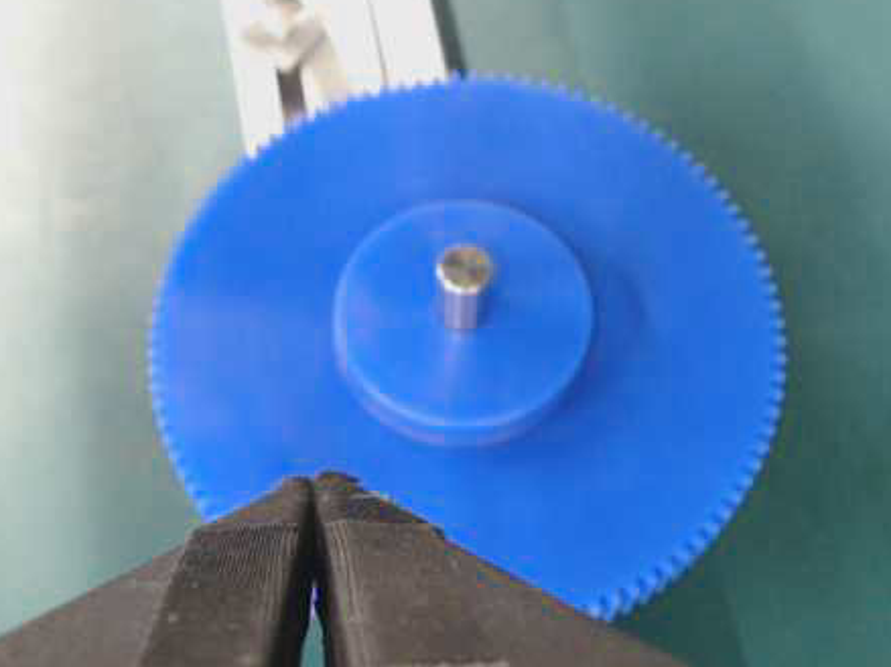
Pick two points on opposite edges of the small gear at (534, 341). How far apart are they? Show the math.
Actual size ≈ 14.4 cm
Edges: (174, 250), (780, 403)
Apparent size = √((780 − 174)² + (403 − 250)²) = 625 px
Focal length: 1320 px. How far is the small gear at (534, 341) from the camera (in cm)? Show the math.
Depth = focal length × actual size / apparent size = 1320 × 14.4 / 625 = 30.4 cm
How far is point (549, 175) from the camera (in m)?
0.316
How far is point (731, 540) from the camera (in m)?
0.335
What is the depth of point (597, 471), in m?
0.290
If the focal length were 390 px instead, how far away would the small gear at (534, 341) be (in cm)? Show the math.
Depth = focal length × actual size / apparent size = 390 × 14.4 / 625 = 9.0 cm
